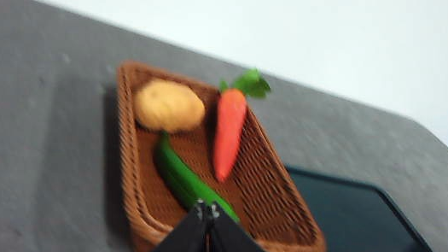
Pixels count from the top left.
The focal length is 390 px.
If I nudge the potato horizontally to decrease its separation from the gripper, does it move right or left?
Answer: right
Looking through the wrist camera, on which side of the gripper would you find the potato: left or right?
Answer: left
